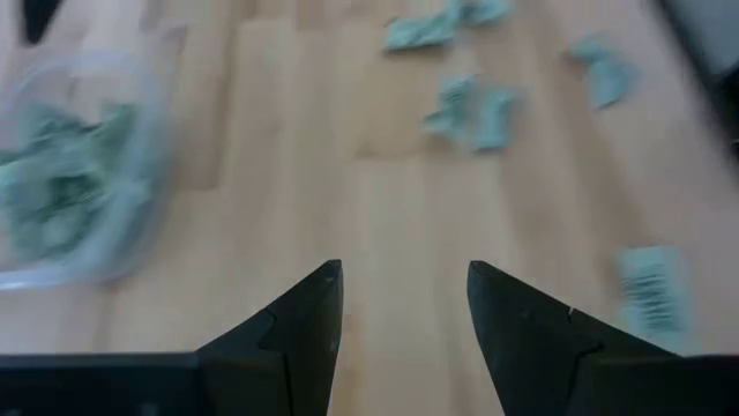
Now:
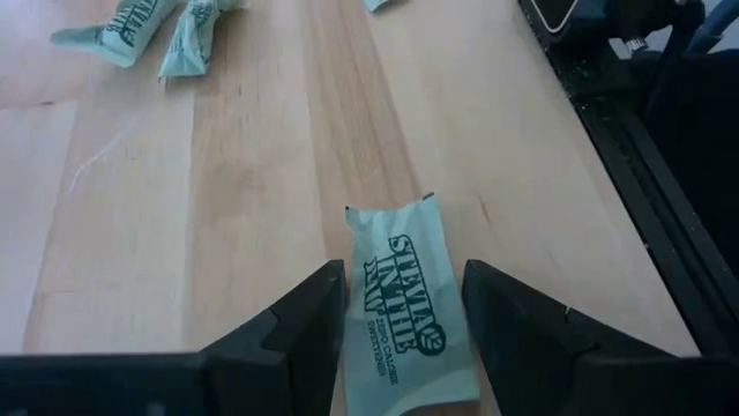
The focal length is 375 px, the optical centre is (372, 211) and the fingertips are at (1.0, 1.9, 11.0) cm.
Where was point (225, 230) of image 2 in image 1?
[529, 251]
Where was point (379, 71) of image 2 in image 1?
[608, 152]
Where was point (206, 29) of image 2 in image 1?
[502, 118]
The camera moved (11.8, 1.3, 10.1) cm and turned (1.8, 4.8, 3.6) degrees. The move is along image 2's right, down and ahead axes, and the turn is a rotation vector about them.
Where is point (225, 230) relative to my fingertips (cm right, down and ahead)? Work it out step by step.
In image 1: (529, 251)
Lens distortion: small
With the camera's turn undone = (529, 251) rotated by (-1.8, -4.8, -3.6) degrees = (496, 253)
Disparity in x = 496 - 225 = 271 px
Pixels from centre = 496 - 372 = 124 px
Depth = (focal length * move right - pixels from centre * move ahead) / disparity = (375 * 11.8 - 124 * 10.1) / 271 = (4425 - 1252.4) / 271 = 3172.6 / 271 = 11.7 cm
Right of the camera = (x - centre x) * depth / focal length = (225 - 372) * 11.7 / 375 = -4.6 cm
Down from the camera = (y - centre y) * depth / focal length = (230 - 211) * 11.7 / 375 = 0.6 cm
From the fingertips = (right, down, depth) - fingertips = (-4.6, 0.6, 11.7) - (1.0, 1.9, 11.0) = (-5.6, -1.3, 0.7) cm
Is that point where the fingertips would close? no
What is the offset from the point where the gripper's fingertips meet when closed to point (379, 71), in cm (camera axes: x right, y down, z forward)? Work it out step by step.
In image 1: (608, 152)
Lens distortion: small
With the camera's turn undone = (608, 152) rotated by (-1.8, -4.8, -3.6) degrees = (562, 153)
Disparity in x = 562 - 379 = 183 px
Pixels from centre = 562 - 372 = 190 px
Depth = (focal length * move right - pixels from centre * move ahead) / disparity = (375 * 11.8 - 190 * 10.1) / 183 = (4425 - 1919) / 183 = 2506 / 183 = 13.7 cm
Right of the camera = (x - centre x) * depth / focal length = (379 - 372) * 13.7 / 375 = 0.3 cm
Down from the camera = (y - centre y) * depth / focal length = (71 - 211) * 13.7 / 375 = -5.1 cm
From the fingertips = (right, down, depth) - fingertips = (0.3, -5.1, 13.7) - (1.0, 1.9, 11.0) = (-0.7, -7.0, 2.7) cm
Is that point where the fingertips would close? no
